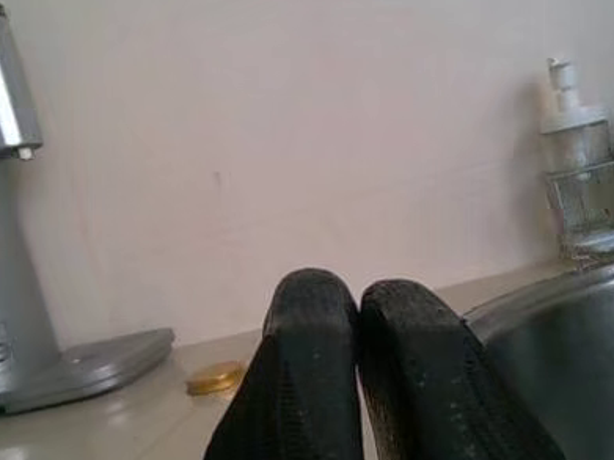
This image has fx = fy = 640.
> Does the soap dispenser at (x=575, y=138) lie farther from the camera than point (x=35, y=160)? Answer yes or no.
No.
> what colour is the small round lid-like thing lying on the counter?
it's gold.
> I'd like the distance from the camera to point (x=73, y=164). (in inches) Roughly is fine.
28
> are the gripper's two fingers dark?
yes, they're both dark.
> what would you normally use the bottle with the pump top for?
it's normally used for dispensing a liquid like soap by pressing the top.
